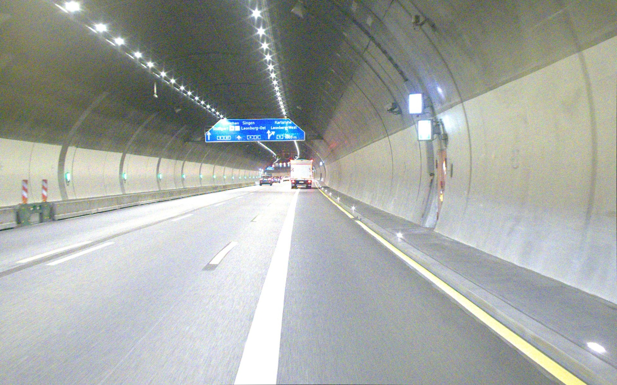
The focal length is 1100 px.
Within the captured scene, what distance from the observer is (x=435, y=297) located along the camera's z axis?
1395 cm

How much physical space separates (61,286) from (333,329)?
5.27 meters

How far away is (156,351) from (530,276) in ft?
25.4

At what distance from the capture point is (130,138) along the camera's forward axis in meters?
76.8

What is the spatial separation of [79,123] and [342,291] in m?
46.3

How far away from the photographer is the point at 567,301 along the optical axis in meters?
12.7

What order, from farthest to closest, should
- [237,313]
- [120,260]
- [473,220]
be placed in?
1. [473,220]
2. [120,260]
3. [237,313]

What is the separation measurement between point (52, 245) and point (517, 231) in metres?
9.78

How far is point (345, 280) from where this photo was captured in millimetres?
15979

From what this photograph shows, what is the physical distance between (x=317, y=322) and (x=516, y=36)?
7643mm

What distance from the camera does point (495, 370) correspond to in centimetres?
884

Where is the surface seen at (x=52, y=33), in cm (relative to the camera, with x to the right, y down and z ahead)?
(-951, -576, 4120)

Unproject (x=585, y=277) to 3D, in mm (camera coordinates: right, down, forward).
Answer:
(3487, 1108, 13751)

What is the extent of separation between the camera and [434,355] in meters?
9.39

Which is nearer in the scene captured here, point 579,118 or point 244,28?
point 579,118

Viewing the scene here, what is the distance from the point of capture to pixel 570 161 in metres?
15.7

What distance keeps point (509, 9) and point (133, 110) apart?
180 ft

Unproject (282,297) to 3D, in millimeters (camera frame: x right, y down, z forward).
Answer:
(-300, 1352, 13788)

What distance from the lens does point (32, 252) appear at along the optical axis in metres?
20.5

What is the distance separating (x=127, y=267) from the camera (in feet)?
57.9

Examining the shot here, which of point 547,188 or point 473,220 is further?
point 473,220

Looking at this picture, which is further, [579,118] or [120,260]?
[120,260]

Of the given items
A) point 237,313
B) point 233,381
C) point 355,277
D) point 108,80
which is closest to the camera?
point 233,381
